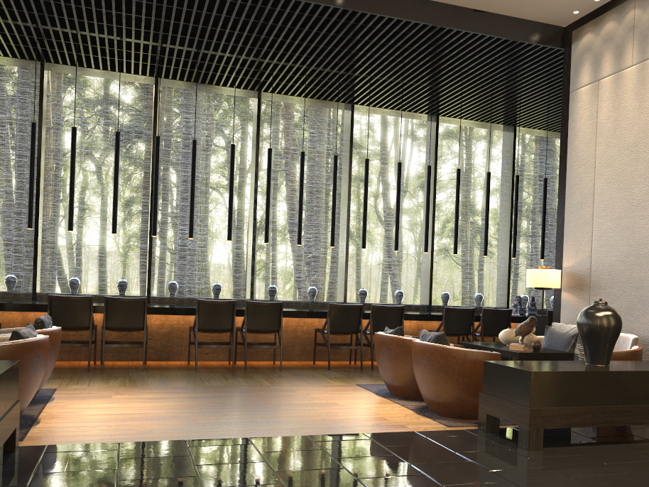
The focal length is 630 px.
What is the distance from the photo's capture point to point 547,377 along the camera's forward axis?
407 cm

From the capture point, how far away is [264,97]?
9.80 m

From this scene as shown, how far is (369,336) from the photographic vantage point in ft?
28.7

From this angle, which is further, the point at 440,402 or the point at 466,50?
the point at 466,50

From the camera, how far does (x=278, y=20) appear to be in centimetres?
722

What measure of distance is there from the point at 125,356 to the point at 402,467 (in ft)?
17.0

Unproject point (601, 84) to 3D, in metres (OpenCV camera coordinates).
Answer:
(3.00, -1.72, 6.91)

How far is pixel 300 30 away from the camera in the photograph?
7960 millimetres

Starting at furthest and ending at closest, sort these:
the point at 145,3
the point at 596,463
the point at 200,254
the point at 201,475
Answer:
the point at 200,254 > the point at 145,3 > the point at 596,463 > the point at 201,475

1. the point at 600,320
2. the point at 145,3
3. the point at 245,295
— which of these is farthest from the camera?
the point at 245,295

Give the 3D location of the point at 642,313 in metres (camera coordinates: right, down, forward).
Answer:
(3.11, 0.68, 6.06)

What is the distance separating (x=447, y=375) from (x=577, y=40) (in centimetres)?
460

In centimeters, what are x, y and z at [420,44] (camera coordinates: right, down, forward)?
(116, -239, 775)

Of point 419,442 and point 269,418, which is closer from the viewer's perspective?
point 419,442

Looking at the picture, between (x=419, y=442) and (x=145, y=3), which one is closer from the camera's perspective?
(x=419, y=442)

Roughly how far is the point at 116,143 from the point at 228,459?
5419 millimetres

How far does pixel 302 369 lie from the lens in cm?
763

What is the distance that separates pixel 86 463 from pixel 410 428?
2.26 metres

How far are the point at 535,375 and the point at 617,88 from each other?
3.99 m

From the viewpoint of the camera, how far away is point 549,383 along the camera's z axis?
407cm

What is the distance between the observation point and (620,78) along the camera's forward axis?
6635 mm

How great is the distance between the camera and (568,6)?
7.02 meters

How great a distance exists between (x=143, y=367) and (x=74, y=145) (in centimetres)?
286
